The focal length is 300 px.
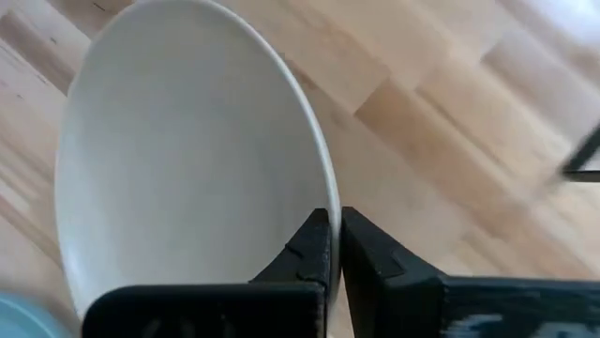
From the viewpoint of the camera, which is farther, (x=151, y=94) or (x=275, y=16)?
(x=275, y=16)

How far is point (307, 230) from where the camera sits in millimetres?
85

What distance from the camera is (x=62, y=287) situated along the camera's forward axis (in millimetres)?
227

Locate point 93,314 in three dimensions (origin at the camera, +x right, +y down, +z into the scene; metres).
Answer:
(-0.025, 0.017, 0.036)

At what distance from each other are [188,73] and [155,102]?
0.104 feet

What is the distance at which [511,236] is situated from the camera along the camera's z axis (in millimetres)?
223

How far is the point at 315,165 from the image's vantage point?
125 millimetres

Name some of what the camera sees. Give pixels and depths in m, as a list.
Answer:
- cream plate (187,160): 0.174 m

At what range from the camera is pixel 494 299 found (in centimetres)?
3.5

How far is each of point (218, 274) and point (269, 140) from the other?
0.260 ft

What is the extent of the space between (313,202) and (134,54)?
5.05 inches

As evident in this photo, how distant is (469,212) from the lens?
0.734 feet

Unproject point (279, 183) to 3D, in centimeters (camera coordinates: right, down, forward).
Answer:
(-1.2, 0.7, 14.2)

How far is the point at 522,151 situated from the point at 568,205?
0.170 ft

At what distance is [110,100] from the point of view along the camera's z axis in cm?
17.8

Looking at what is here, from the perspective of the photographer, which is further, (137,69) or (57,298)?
(57,298)

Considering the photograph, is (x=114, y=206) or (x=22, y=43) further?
(x=22, y=43)

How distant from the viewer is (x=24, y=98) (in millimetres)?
230
